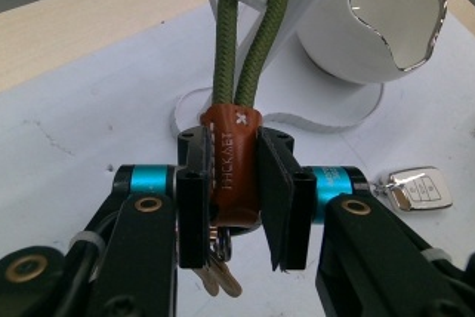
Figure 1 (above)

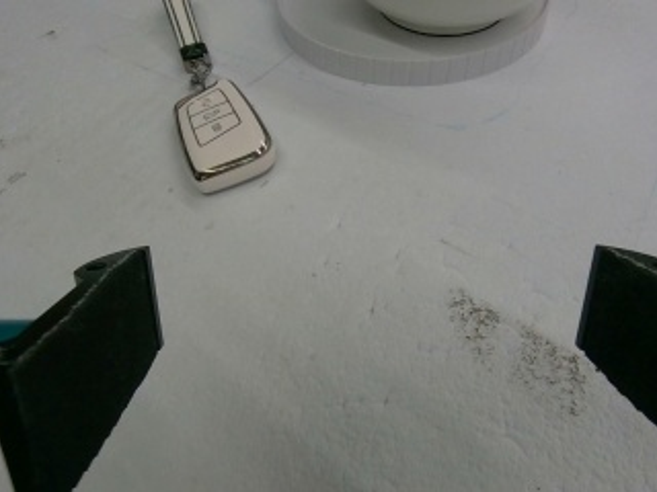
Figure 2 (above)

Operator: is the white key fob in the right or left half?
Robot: left
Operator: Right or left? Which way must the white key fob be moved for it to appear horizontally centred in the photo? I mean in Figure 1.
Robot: left
